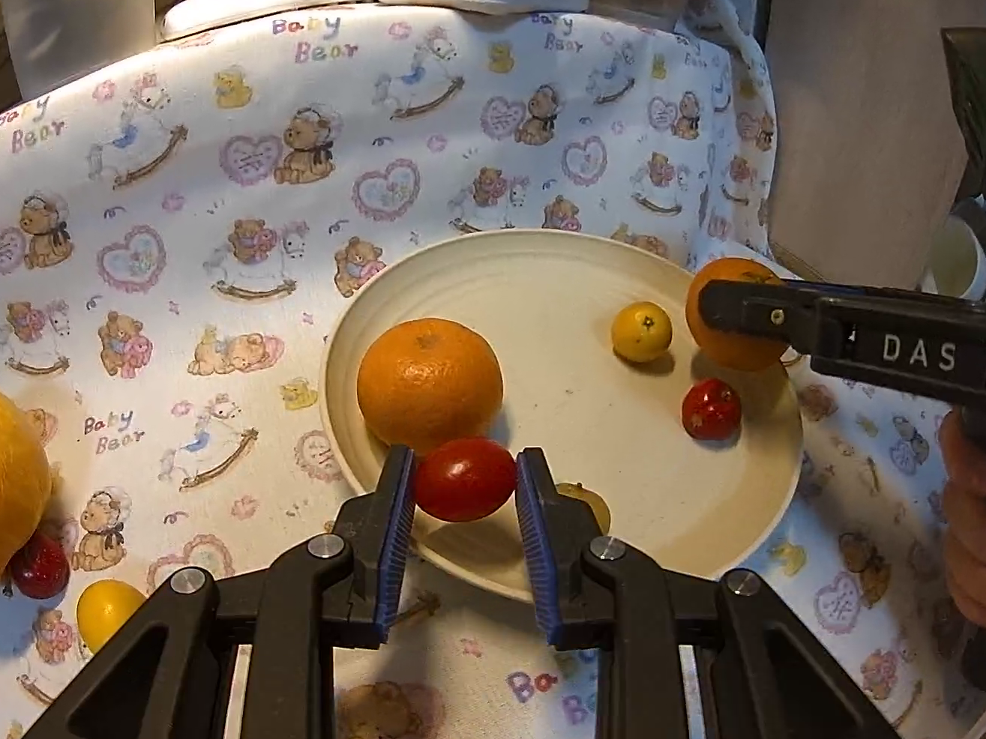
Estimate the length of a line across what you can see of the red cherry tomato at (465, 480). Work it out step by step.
Real span: about 2.1 cm
Opposite edges: (462, 438), (469, 522)
Span in pixels = sqrt((469 - 462)^2 + (522 - 438)^2) = 84 px
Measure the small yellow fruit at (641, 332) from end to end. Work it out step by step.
Real span: about 2.8 cm
Opposite edges: (641, 301), (641, 366)
Span in pixels = 366 - 301 = 65 px
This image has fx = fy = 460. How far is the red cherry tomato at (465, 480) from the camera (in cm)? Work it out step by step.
Depth = focal length * real span / span in pixels = 460 * 2.1 / 84 = 11.5 cm
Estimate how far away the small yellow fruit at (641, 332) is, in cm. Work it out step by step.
Depth = focal length * real span / span in pixels = 460 * 2.8 / 65 = 19.8 cm
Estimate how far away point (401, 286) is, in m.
0.211
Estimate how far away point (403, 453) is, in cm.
11.2
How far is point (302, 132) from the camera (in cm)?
18.0
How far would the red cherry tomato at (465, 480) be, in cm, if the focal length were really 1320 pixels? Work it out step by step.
Depth = focal length * real span / span in pixels = 1320 * 2.1 / 84 = 33.0 cm
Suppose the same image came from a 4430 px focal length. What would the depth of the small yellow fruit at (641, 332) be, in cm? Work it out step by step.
Depth = focal length * real span / span in pixels = 4430 * 2.8 / 65 = 190.8 cm
